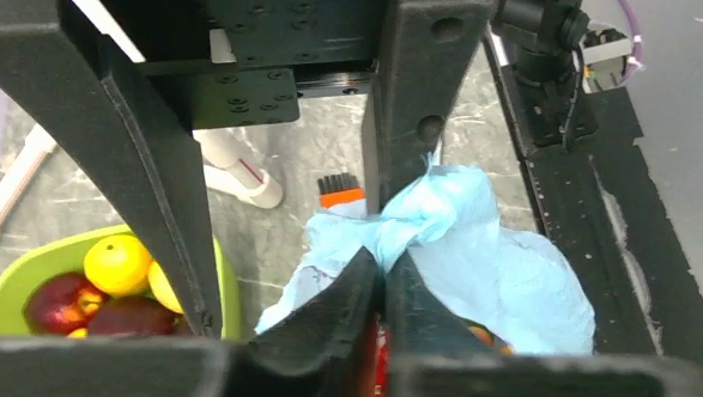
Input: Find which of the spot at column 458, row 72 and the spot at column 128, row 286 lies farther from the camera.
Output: spot at column 128, row 286
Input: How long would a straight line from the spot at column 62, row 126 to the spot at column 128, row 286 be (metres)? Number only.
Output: 0.473
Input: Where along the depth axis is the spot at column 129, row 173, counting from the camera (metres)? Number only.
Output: 0.137
